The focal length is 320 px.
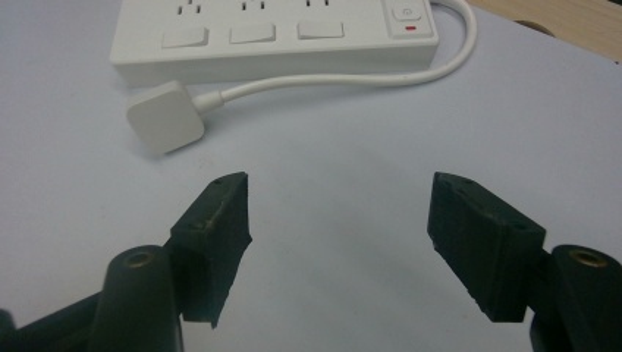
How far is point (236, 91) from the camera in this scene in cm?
19.4

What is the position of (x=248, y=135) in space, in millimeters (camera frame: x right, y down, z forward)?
(-40, -26, 205)

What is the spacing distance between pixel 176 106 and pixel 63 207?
9.3 cm

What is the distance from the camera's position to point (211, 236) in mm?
70

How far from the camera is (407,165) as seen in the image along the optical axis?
0.195 meters

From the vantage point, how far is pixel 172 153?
0.202 metres

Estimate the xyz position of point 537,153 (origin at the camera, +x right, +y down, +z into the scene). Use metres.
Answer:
(0.141, -0.014, 0.196)

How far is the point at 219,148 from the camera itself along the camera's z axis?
20.2 centimetres

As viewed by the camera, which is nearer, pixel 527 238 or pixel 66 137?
pixel 527 238

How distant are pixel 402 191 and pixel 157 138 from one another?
14.8 cm

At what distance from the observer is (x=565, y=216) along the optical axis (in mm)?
180

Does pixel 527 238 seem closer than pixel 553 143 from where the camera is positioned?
Yes

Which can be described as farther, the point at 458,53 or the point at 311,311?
the point at 458,53

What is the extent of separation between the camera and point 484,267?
0.076 m

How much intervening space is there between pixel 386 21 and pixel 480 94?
8.0cm

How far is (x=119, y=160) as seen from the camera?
20.1 cm

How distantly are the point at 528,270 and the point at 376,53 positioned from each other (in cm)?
17.0

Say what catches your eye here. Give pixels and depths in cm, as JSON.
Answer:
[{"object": "strip", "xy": [272, 37], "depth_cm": 20.3}, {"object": "plug", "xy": [165, 116], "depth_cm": 18.2}]
